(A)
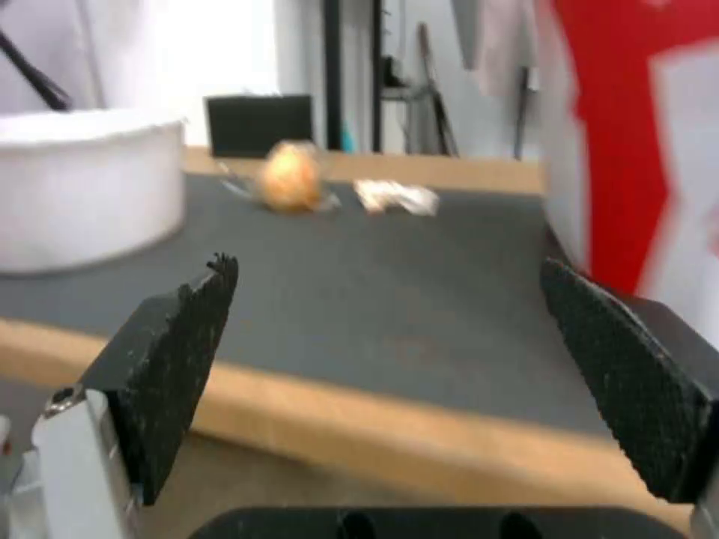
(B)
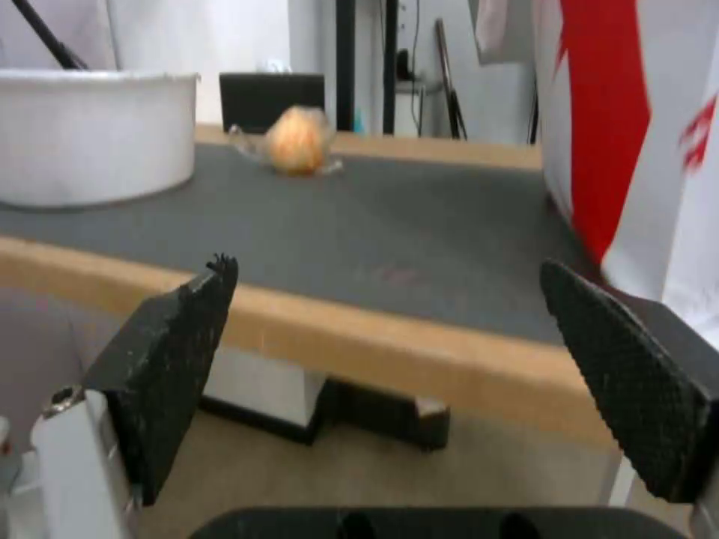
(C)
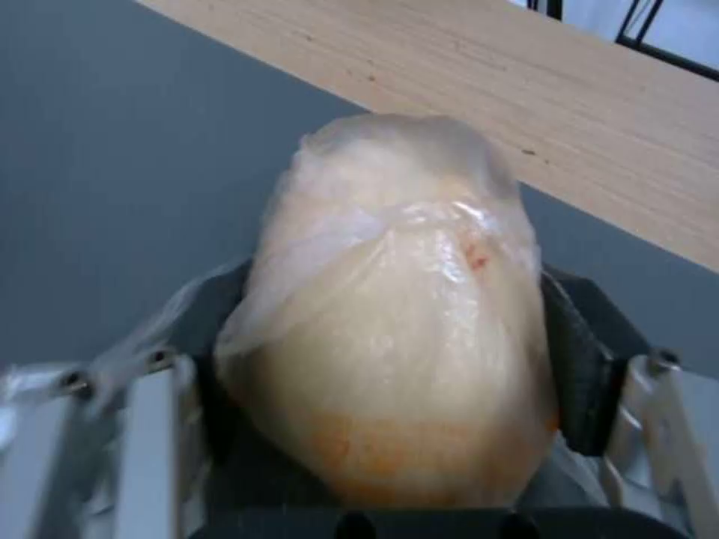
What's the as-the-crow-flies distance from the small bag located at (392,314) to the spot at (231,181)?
3.6 inches
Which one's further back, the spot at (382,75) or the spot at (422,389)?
the spot at (382,75)
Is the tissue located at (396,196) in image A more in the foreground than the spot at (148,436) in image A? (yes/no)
no
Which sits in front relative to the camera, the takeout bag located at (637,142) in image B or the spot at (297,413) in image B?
the takeout bag located at (637,142) in image B
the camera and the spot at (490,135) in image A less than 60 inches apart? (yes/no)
no
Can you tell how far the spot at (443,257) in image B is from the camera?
11.6 inches
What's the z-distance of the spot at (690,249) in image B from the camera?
7.0 inches
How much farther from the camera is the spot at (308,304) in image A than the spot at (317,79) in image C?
3.8 inches
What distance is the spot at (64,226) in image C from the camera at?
4.8 inches
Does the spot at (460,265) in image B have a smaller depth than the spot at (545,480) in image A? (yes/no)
no
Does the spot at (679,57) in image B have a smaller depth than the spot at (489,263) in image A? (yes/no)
yes
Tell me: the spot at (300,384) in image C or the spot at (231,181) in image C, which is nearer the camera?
the spot at (300,384) in image C
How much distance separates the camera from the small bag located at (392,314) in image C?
3.4 inches
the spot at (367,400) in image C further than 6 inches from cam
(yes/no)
no
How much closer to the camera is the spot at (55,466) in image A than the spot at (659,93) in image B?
4.4 inches
